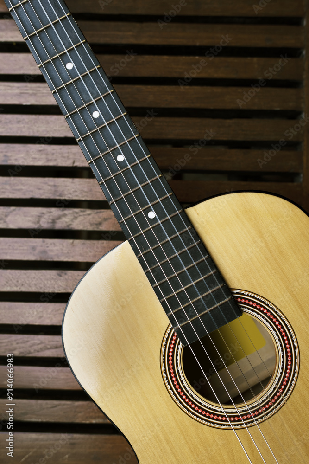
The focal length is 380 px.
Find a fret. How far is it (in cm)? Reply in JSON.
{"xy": [205, 311], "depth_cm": 33.9}
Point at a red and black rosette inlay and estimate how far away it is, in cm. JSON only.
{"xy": [254, 405], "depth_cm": 33.8}
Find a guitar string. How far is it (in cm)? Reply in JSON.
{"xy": [234, 359], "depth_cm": 36.6}
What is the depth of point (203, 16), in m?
0.490
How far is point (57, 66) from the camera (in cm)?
34.6
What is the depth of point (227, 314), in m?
0.339
